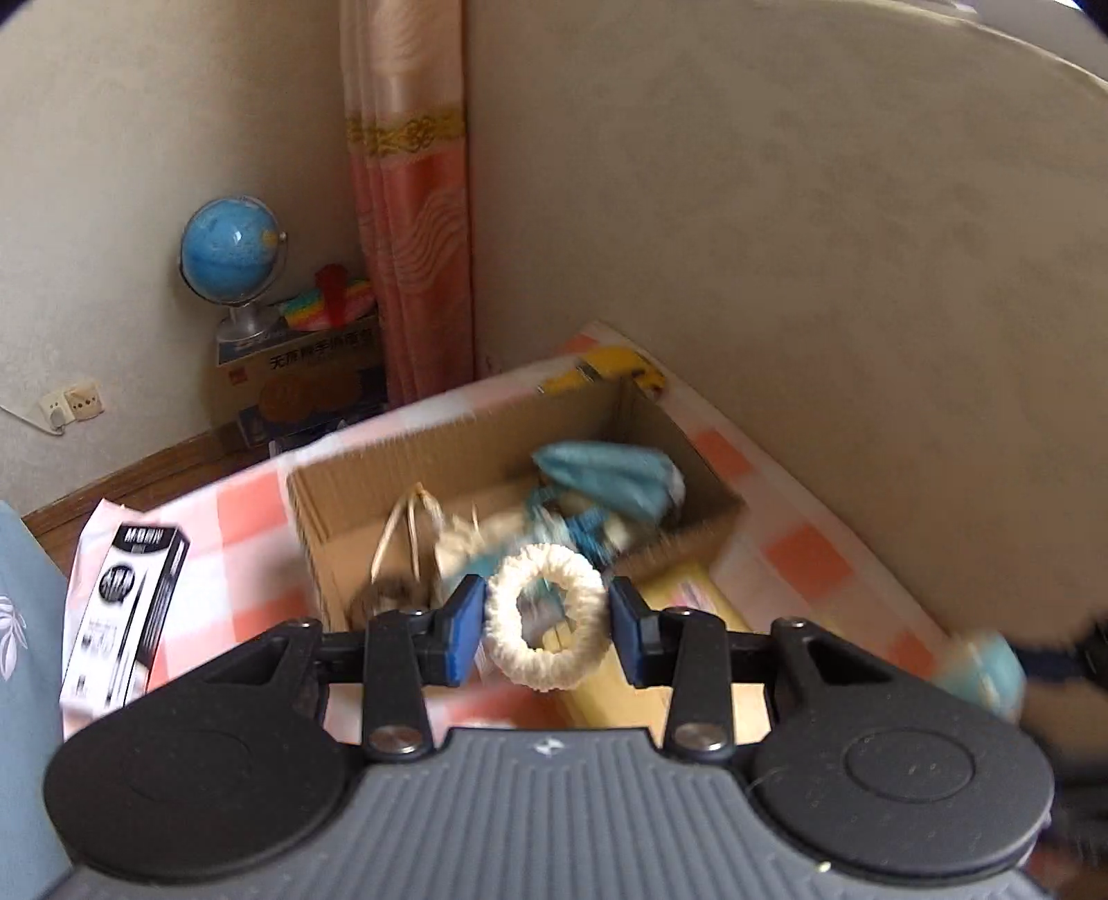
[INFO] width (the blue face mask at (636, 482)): 3.8 centimeters
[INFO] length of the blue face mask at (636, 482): 8.6 centimeters
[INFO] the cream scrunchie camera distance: 13.0 centimeters
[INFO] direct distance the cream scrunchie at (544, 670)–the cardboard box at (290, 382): 93.8 centimeters
